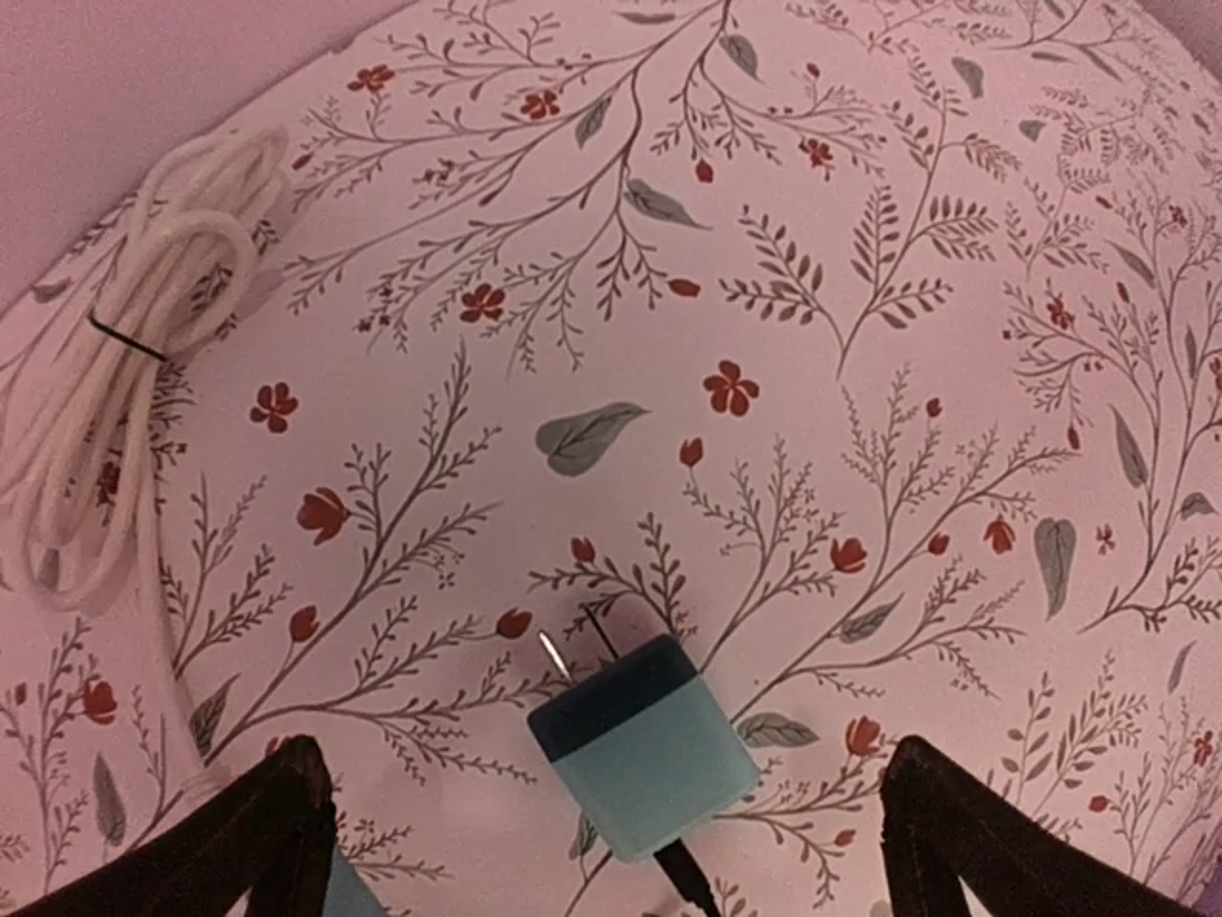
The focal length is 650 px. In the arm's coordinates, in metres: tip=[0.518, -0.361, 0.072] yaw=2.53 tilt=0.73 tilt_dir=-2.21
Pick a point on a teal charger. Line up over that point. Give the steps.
Teal charger: at (638, 740)
Spot straight below the gripper: (601, 740)
Error right in the image ≈ 0.009 m
Error up in the image ≈ 0.000 m
Image right, in the arm's axes = (cos(yaw), sin(yaw)) = (cos(2.53), sin(2.53)) = (-0.819, 0.574)
Image up, in the arm's axes = (-sin(yaw), cos(yaw)) = (-0.574, -0.819)
Move = error right × image right + error up × image up = 0.009 × (-0.819, 0.574) + 0.000 × (-0.574, -0.819) = (-0.007, 0.005) m
Target = tip + move = (0.518, -0.361) + (-0.007, 0.005) = (0.511, -0.356) m
Distance to move = √((-0.007)² + 0.005²) = 0.009 m
Lined up already (within 0.02 m)? 0.009 < 0.02, so yes
